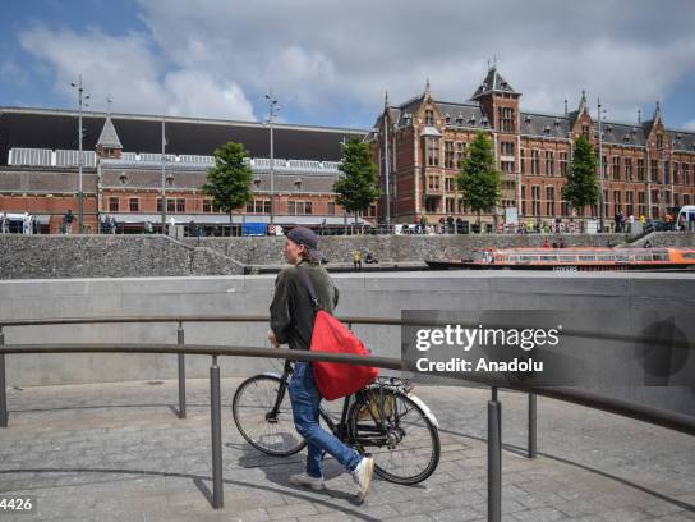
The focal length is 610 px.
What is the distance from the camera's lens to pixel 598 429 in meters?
5.59

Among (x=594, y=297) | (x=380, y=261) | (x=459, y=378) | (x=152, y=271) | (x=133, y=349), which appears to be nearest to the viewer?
(x=459, y=378)

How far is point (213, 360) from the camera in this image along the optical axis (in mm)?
4102

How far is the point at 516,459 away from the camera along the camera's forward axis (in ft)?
15.5

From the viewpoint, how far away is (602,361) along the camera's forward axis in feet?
21.0

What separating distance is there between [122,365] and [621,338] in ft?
20.3

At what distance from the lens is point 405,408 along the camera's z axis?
4.34 m

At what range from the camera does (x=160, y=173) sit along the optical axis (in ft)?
246

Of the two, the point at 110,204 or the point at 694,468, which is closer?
the point at 694,468

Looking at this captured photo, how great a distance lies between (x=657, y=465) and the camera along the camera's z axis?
4.64 m

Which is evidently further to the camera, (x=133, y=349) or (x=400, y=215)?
(x=400, y=215)

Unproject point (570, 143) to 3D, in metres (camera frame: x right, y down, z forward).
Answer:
(27.83, -14.60, 77.29)

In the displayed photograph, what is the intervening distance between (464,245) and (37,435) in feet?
145

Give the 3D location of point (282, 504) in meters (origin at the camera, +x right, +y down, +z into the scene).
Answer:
(-0.42, 1.57, 3.94)

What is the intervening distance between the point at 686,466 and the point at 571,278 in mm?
2928

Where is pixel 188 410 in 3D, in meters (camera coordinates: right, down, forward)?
(-1.67, 1.56, 6.37)

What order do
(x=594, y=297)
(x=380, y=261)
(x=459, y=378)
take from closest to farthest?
(x=459, y=378)
(x=594, y=297)
(x=380, y=261)

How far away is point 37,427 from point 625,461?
16.9 feet

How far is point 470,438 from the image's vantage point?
208 inches

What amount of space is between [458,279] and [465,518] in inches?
174

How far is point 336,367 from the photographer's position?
13.6ft

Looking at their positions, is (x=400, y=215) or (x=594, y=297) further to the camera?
(x=400, y=215)

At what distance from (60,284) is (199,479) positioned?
430 centimetres
